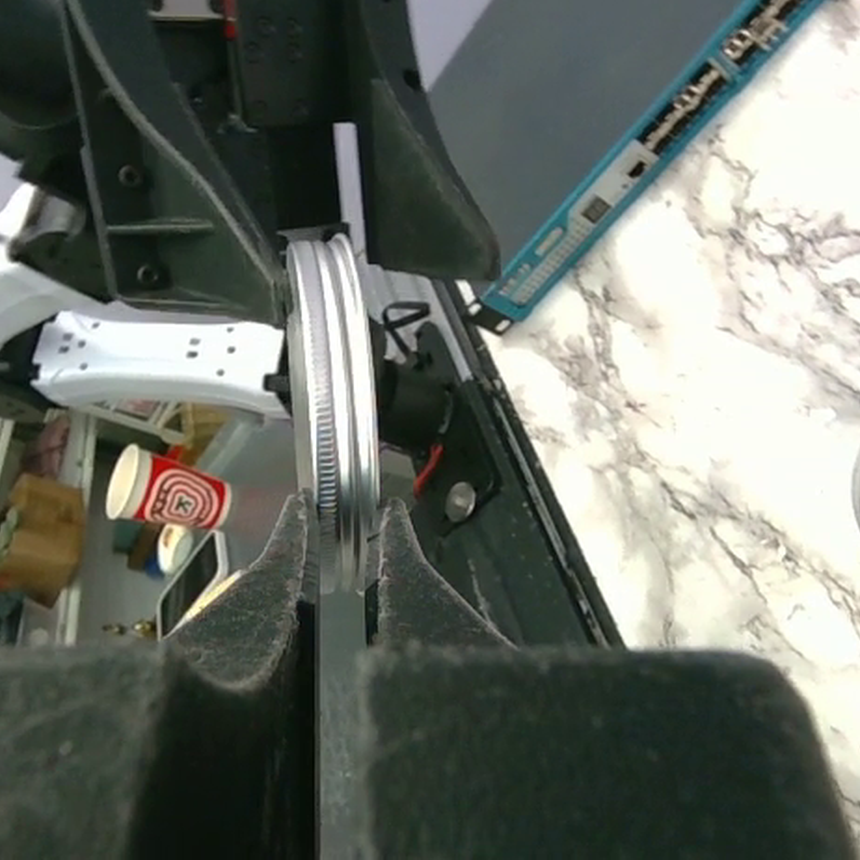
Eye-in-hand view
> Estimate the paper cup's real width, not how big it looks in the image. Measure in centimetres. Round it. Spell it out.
seven centimetres
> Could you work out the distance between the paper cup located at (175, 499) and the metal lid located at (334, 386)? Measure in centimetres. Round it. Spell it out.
seventy-six centimetres
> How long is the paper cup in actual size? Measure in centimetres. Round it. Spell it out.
fourteen centimetres
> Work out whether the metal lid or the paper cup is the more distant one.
the paper cup
